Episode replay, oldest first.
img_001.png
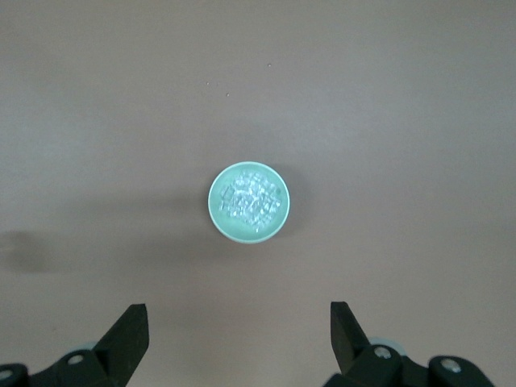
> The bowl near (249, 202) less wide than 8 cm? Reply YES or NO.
NO.
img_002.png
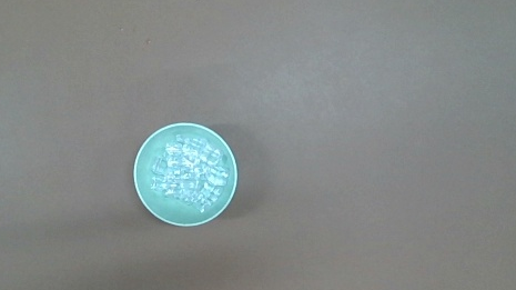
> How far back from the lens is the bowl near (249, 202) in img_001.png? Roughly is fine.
54 cm.
